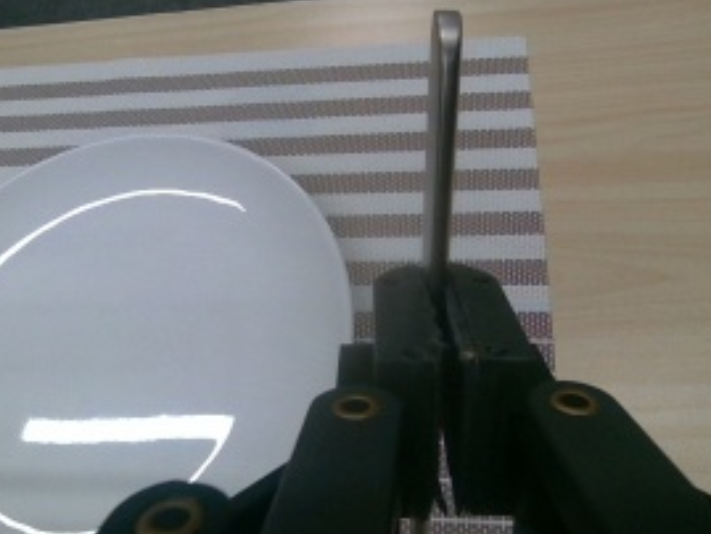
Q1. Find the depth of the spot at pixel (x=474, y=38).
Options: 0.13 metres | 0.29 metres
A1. 0.29 metres

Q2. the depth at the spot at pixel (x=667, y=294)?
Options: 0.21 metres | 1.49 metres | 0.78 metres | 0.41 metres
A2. 0.21 metres

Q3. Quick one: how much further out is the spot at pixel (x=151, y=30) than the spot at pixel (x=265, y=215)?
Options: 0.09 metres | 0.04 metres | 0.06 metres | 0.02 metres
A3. 0.09 metres

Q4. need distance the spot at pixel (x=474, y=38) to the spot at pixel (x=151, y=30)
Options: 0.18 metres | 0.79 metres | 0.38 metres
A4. 0.18 metres

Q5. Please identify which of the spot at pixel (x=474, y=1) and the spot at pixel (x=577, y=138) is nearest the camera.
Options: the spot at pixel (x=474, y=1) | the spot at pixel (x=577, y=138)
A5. the spot at pixel (x=577, y=138)

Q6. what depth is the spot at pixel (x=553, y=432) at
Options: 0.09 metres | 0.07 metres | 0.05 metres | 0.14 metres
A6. 0.07 metres

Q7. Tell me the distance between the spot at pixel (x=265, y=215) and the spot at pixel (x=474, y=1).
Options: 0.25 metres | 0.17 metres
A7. 0.17 metres

